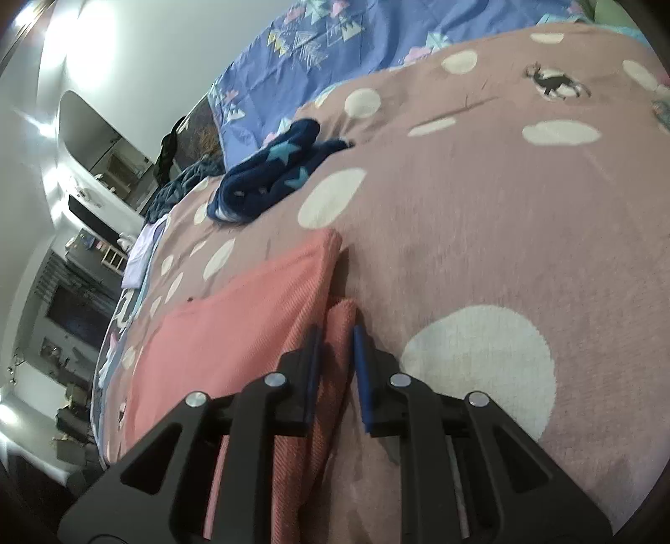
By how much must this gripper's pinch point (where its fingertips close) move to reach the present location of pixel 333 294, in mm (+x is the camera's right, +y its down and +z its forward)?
(-3, -20, 11)

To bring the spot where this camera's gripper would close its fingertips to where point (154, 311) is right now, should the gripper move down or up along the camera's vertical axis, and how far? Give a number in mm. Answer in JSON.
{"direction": "down", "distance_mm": 86}

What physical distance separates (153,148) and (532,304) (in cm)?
216.2

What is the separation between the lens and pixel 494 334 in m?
0.080

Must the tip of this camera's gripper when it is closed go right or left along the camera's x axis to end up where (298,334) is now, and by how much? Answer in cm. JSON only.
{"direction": "left", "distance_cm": 1.9}

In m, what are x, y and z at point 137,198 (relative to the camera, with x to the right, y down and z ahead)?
(-3.048, -1.003, 2.945)

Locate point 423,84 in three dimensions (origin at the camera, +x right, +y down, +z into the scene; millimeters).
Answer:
(148, -304, 336)

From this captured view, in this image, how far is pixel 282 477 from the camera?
7.5 cm

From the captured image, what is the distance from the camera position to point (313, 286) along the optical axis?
139 millimetres

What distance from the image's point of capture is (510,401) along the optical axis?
0.063 metres

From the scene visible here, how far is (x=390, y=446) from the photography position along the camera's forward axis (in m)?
0.078

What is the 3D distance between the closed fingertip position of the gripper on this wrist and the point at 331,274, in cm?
3.3

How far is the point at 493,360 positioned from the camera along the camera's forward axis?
0.246 ft

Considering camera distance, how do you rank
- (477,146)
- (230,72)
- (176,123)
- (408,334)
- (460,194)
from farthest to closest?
1. (176,123)
2. (230,72)
3. (477,146)
4. (460,194)
5. (408,334)

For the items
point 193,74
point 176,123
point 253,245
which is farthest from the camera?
point 176,123

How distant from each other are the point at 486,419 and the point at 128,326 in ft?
3.068

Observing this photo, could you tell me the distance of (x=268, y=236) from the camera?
24.3 centimetres

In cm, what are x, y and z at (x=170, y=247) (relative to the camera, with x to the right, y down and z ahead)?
(-54.2, -5.3, 70.8)

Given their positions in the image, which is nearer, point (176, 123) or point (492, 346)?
point (492, 346)

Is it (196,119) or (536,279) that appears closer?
(536,279)

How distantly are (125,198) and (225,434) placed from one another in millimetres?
4356

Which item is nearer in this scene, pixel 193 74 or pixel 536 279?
pixel 536 279

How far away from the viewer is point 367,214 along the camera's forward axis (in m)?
0.162

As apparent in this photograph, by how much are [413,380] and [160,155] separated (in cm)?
167.5

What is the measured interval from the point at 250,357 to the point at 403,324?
88 mm

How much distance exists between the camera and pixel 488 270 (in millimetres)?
94

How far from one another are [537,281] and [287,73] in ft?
3.256
